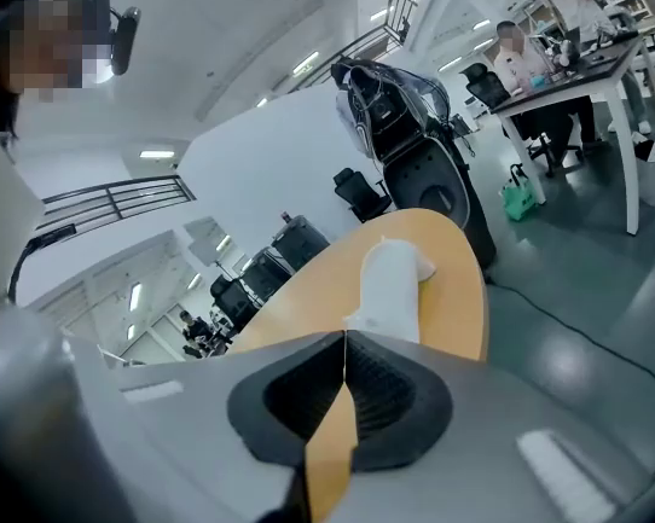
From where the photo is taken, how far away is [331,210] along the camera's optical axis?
2.56 m

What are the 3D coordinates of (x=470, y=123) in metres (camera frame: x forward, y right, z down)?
(3.006, 3.563, -3.468)

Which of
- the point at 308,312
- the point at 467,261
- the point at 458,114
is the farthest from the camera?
the point at 458,114

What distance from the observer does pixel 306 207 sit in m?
2.60

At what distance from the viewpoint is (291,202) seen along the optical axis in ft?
8.59

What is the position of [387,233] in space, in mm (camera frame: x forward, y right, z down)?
(456, 157, -72)

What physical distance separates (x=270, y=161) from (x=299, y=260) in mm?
1538

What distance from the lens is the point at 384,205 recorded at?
6.682ft

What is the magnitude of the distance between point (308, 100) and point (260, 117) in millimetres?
760

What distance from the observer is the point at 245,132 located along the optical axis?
2.29 meters

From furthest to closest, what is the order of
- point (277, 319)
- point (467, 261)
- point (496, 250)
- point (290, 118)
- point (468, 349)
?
point (290, 118), point (496, 250), point (277, 319), point (467, 261), point (468, 349)

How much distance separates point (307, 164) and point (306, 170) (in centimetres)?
8.8

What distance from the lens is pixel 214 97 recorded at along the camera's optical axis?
11.691 ft

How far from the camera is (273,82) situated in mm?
4162

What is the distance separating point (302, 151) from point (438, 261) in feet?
8.69

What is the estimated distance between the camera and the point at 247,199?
2.74 meters

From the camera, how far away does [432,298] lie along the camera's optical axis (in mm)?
192

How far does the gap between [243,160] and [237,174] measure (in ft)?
0.83

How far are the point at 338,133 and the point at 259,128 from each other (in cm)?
120.2

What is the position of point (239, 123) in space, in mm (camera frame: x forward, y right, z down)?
(2246, -1406, -2058)

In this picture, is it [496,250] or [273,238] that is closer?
[496,250]

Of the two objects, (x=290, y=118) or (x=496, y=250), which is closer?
(x=496, y=250)

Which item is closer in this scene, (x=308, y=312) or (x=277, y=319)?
(x=308, y=312)
